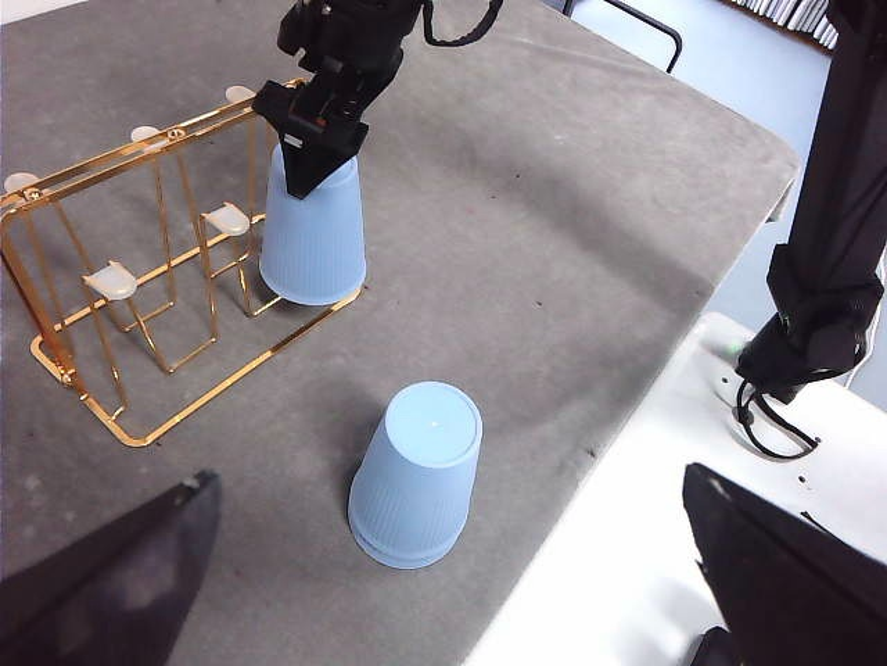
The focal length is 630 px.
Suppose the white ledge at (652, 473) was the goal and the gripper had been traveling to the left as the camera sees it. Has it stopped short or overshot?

overshot

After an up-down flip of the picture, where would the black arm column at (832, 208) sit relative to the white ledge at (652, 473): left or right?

right

